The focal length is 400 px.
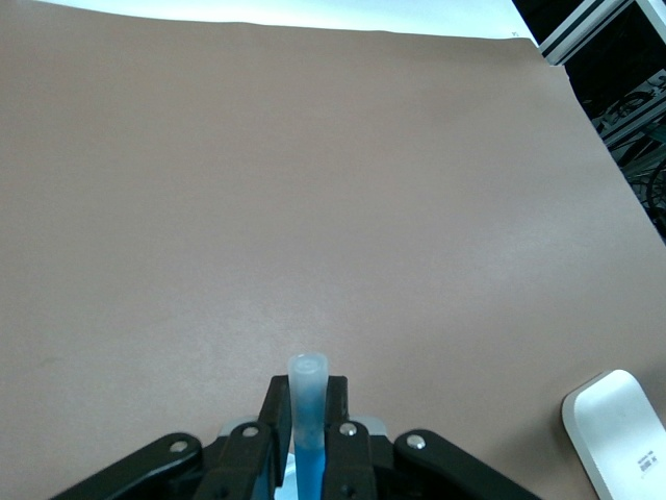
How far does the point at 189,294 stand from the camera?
31.8 cm

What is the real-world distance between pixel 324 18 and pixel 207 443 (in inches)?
19.28

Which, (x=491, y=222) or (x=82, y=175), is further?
(x=491, y=222)

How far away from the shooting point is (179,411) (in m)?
0.285

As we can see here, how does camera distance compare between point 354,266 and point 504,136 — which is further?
point 504,136

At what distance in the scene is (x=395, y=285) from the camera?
0.392 metres

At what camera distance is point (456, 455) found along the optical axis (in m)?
0.103

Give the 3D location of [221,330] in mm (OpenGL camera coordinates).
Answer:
(-90, -62, -316)

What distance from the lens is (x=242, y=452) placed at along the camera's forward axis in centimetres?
10.7

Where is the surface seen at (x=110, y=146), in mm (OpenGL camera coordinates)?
(-190, 89, -339)

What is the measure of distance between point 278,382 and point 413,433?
60mm

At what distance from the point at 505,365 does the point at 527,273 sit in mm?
119

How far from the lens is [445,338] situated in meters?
0.391

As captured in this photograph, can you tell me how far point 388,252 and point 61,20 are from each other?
373 millimetres

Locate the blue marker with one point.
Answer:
(308, 417)

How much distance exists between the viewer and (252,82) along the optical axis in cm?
42.2

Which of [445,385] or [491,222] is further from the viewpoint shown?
[491,222]

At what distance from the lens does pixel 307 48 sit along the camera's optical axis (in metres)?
0.470
